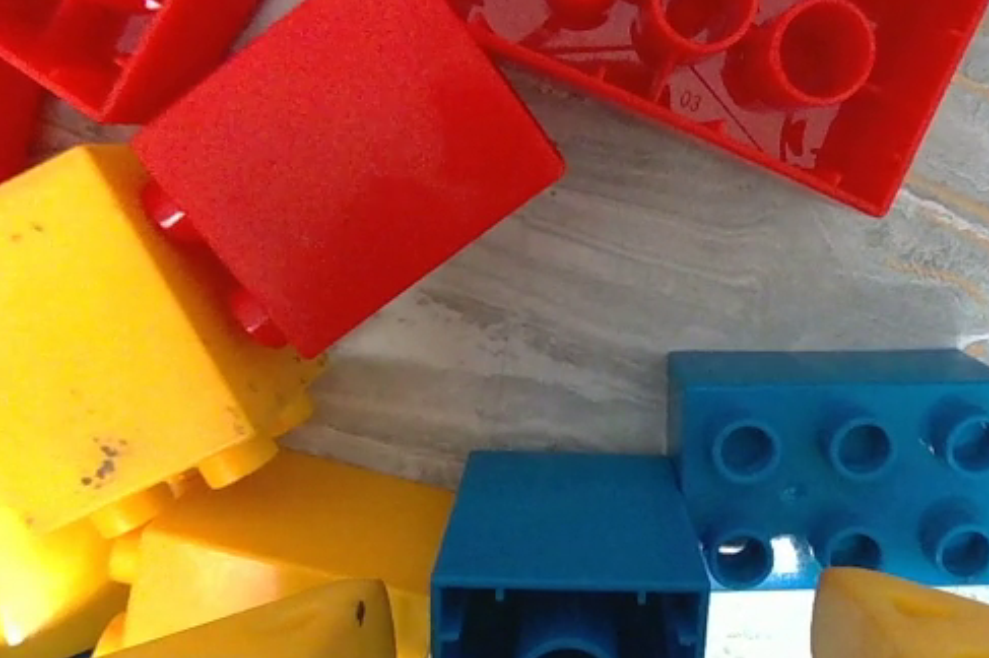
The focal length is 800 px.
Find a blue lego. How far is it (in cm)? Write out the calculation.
Position in the image: (567, 585)
Endpoints: (433, 626), (703, 626)
Size in pixels = 703 - 433 = 270 px
Physical size ≈ 3.1 cm
Depth = focal length * physical size / size in pixels = 800 * 3.1 / 270 = 9.2 cm
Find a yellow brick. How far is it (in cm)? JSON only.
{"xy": [102, 374], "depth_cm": 9.3}
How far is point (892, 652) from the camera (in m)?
0.070
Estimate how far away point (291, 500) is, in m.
0.113
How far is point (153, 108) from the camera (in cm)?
10.1
